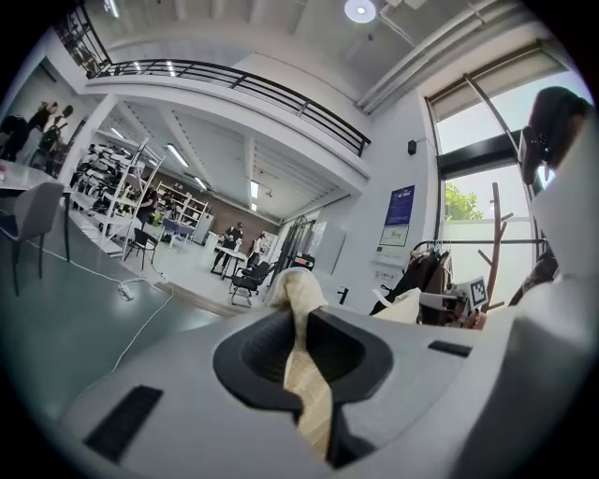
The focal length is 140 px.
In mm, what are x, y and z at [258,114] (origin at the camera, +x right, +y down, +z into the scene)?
(-497, -1676, 1541)

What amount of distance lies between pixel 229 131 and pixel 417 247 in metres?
3.158

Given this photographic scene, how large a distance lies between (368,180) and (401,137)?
2.717 feet

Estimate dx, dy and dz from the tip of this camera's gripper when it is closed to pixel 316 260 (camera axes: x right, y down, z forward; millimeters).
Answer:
(288, 269, 1820)

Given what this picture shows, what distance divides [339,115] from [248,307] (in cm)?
422.5

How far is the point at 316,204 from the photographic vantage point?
3503 millimetres

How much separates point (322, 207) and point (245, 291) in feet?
9.205

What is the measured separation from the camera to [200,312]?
4.534 ft

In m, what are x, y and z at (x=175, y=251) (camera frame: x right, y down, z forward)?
(-3.475, 0.404, 3.387)

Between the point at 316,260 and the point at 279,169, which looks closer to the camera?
the point at 316,260

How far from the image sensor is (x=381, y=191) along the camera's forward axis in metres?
1.636

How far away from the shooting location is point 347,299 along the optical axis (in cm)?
146.8

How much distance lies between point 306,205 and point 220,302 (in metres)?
3.332

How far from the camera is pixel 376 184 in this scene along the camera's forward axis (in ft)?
5.824

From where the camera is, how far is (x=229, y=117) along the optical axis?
1.438 m

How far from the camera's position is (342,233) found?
202.6 centimetres

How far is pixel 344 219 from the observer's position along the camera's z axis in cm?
222.5

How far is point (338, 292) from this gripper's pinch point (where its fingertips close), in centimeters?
148.0

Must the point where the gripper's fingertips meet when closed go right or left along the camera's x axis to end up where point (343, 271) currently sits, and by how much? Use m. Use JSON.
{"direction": "right", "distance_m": 0.610}

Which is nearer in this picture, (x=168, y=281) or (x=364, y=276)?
(x=364, y=276)

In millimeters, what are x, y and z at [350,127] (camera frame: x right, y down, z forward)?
(1054, -2102, 2211)

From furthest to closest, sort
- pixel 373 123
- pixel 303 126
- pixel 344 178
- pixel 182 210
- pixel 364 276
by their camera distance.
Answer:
pixel 182 210 > pixel 373 123 > pixel 344 178 > pixel 303 126 > pixel 364 276

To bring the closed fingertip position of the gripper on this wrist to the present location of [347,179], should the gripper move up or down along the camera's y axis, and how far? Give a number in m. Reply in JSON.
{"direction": "up", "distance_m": 0.929}

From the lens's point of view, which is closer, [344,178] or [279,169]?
[344,178]

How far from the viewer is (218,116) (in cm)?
142.2

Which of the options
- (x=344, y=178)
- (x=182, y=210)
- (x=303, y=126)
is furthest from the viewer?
(x=182, y=210)

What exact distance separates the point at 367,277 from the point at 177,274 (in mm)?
3222
